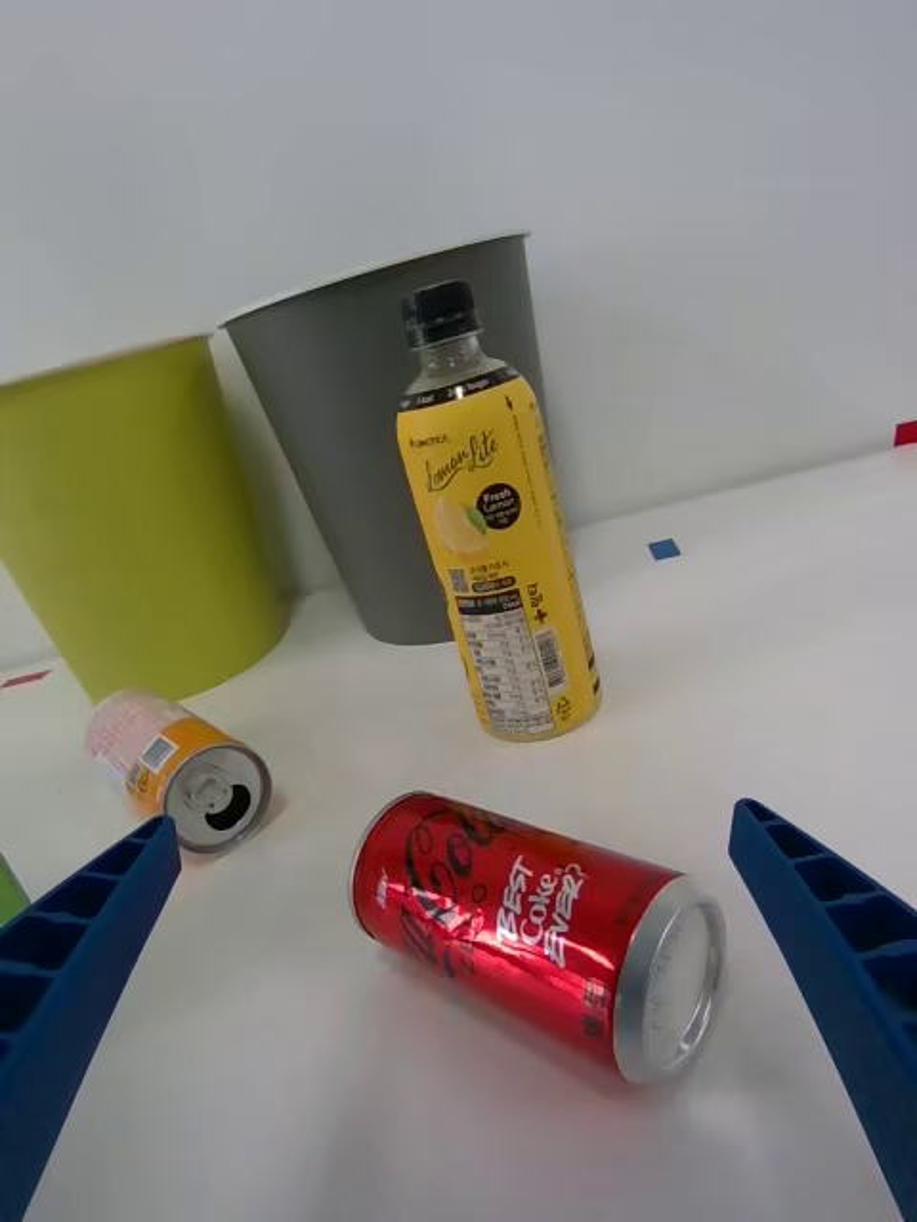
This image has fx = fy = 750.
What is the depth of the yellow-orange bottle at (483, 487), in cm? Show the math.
True span ~ 20.5 cm
Opposite edges: (433, 285), (546, 735)
Span in the image = sqrt((546 - 433)**2 + (735 - 285)**2) = 464 px
Distance from the camera = focal length * true span / span in the image = 750 * 20.5 / 464 = 33.1 cm
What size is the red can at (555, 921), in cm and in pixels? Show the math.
True span ~ 11.4 cm
Opposite edges: (374, 821), (713, 1009)
Span in the image = sqrt((713 - 374)**2 + (1009 - 821)**2) = 388 px
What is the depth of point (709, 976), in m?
0.202
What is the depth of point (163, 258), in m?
0.572
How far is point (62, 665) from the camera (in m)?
0.693
